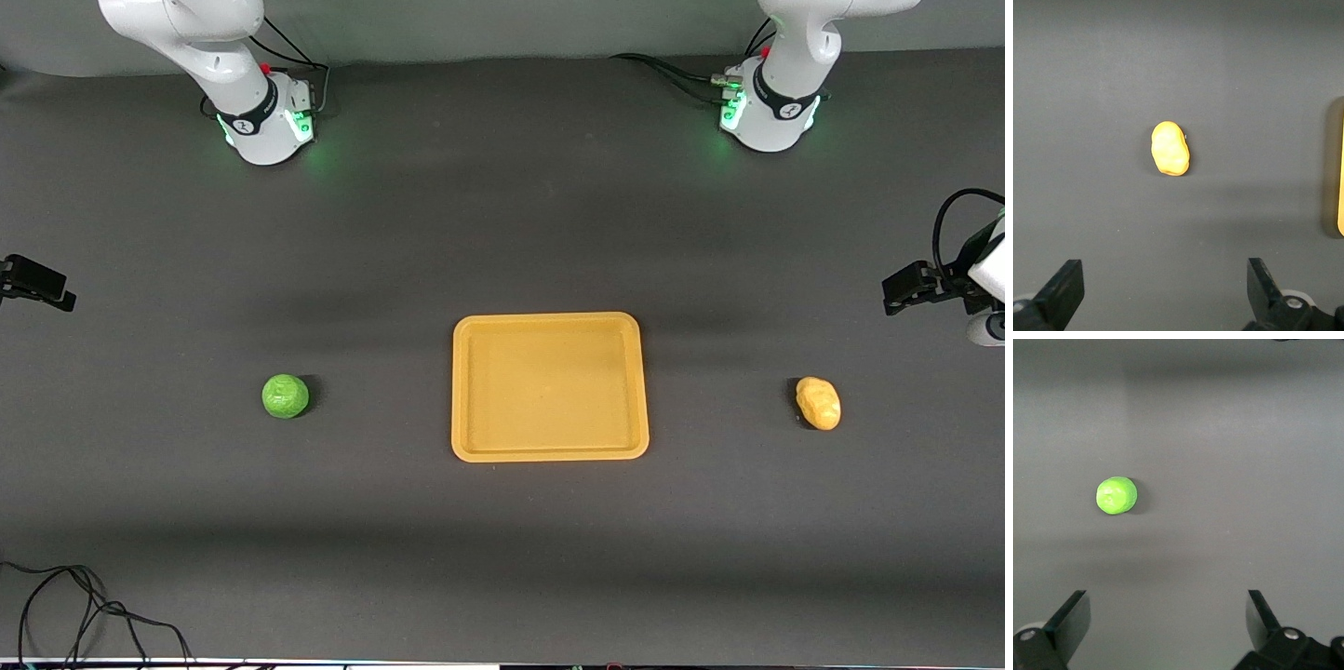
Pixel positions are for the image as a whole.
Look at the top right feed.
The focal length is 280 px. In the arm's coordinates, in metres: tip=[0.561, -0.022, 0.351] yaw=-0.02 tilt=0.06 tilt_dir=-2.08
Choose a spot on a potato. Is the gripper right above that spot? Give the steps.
Potato: pixel (1171, 147)
Where the gripper would land: (1183, 176)
Error right in the picture ≈ -0.017 m
Error up in the picture ≈ 0.058 m
Picture right, in the arm's axes = (cos(yaw), sin(yaw)) = (cos(-0.02), sin(-0.02)) = (1.000, -0.020)
Picture up, in the arm's axes = (-sin(yaw), cos(yaw)) = (0.020, 1.000)
Move = error right × picture right + error up × picture up = -0.017 × (1.000, -0.020) + 0.058 × (0.020, 1.000) = (-0.016, 0.058) m
Goal = tip + move = (0.561, -0.022) + (-0.016, 0.058) = (0.545, 0.036) m
Length of the move = √((-0.016)² + 0.058²) = 0.060 m
Lined up (within 0.02 m)? 0.060 ≥ 0.02, so no
